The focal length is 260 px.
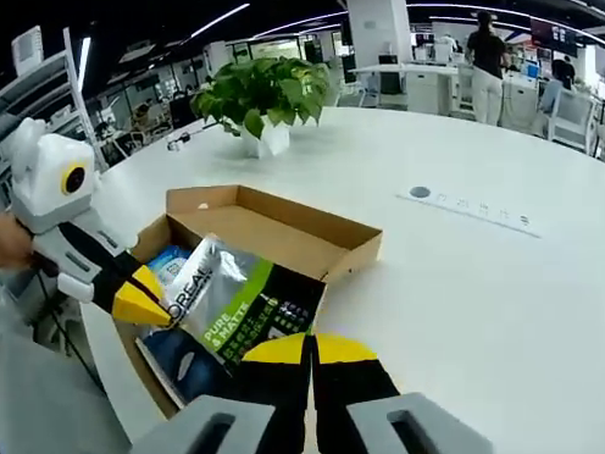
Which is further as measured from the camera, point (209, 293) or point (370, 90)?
point (370, 90)

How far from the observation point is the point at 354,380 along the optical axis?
6.9 cm

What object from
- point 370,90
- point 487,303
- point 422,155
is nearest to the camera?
point 487,303

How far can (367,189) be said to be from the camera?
0.49 metres

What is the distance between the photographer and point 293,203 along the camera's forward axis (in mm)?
402

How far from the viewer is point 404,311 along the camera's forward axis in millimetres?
272

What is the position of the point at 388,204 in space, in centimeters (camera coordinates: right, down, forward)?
(15.3, -4.0, 44.0)

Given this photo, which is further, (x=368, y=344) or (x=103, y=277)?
(x=368, y=344)

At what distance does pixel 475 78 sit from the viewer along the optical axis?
176.7 centimetres

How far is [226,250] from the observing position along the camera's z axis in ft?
0.66

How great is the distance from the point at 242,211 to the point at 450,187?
40.4 cm

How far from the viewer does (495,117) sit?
6.054ft

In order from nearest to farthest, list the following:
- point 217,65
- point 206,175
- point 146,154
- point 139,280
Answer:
point 139,280 < point 206,175 < point 146,154 < point 217,65

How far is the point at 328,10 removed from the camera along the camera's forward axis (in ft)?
14.78

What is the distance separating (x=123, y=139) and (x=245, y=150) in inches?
204.88

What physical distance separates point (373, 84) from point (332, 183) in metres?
4.57

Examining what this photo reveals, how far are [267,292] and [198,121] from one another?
179.8 centimetres

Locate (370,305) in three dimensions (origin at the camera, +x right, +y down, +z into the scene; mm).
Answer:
(80, 94, 290)

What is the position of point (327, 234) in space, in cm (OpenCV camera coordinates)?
(3.6, 1.1, 36.7)

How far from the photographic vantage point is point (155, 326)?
172 mm

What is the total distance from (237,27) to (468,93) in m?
5.95

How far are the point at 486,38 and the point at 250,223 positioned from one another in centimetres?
262.1

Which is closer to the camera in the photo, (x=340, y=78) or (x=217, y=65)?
(x=340, y=78)
